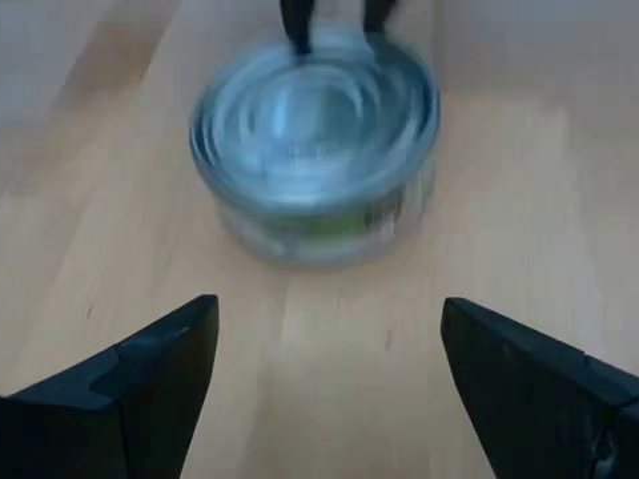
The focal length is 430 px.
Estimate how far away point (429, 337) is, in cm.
13.1
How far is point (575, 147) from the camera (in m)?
0.154
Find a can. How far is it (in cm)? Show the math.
Position in the image: (314, 128)
Edges: (191, 144), (433, 144)
Size in pixels = 433 - 191 = 242 px
Physical size ~ 7.9 cm
Distance = focal length * physical size / size in pixels = 430 * 7.9 / 242 = 14.0 cm
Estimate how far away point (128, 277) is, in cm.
16.0
